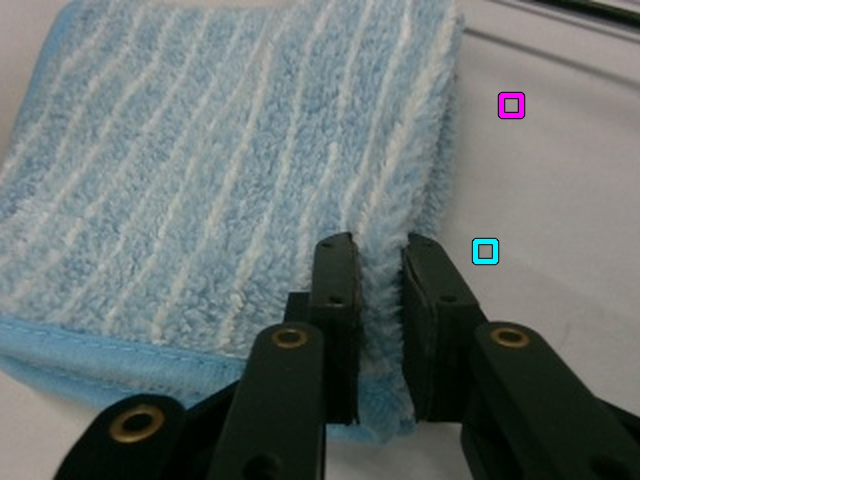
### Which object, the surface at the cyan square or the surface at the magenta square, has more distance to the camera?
The surface at the magenta square

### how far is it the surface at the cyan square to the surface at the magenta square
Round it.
6 cm

